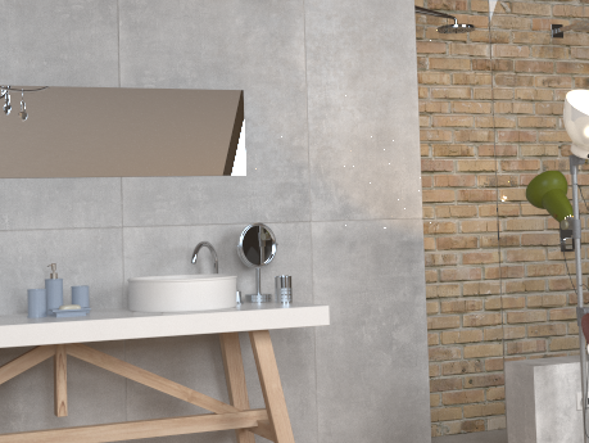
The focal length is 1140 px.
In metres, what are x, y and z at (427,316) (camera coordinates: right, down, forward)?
(0.68, 0.48, 5.84)

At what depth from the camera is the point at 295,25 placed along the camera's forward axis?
16.8 ft

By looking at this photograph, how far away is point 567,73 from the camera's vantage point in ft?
16.2

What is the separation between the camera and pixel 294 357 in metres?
5.09

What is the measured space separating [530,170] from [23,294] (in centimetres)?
217

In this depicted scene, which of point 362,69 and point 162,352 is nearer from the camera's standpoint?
point 162,352

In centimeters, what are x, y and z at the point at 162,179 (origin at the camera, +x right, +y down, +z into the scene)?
(-57, -18, 487)

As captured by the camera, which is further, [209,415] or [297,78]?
[297,78]

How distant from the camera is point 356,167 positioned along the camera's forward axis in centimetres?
522

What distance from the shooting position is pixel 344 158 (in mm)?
5206

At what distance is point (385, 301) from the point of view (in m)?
5.27

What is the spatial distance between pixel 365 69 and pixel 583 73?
0.98 m

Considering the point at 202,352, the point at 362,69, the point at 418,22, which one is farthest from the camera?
the point at 418,22

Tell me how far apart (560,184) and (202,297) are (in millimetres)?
1522

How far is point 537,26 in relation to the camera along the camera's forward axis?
488cm

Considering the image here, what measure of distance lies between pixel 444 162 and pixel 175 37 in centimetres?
171

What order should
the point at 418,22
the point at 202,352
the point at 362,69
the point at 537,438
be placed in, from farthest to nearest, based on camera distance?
1. the point at 418,22
2. the point at 362,69
3. the point at 202,352
4. the point at 537,438

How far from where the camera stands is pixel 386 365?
527 cm

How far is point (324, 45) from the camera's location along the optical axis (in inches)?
204

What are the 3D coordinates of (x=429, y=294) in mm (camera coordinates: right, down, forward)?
(688, 371, 5843)

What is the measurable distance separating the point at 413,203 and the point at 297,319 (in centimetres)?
112

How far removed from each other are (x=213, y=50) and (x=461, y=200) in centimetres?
169
